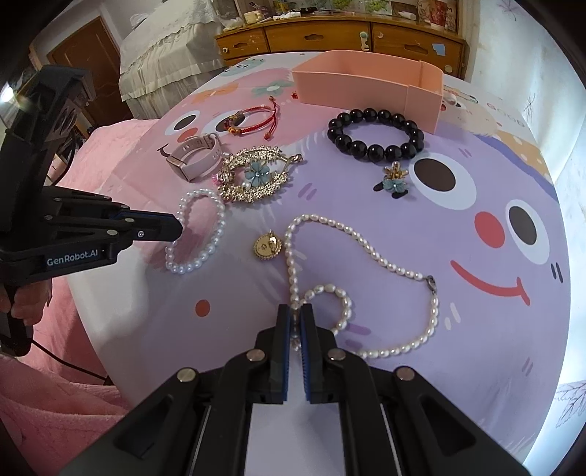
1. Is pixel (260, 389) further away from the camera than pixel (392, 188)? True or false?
false
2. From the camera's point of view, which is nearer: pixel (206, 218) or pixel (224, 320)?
pixel (224, 320)
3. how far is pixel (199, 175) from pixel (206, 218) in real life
roughly 6.3 cm
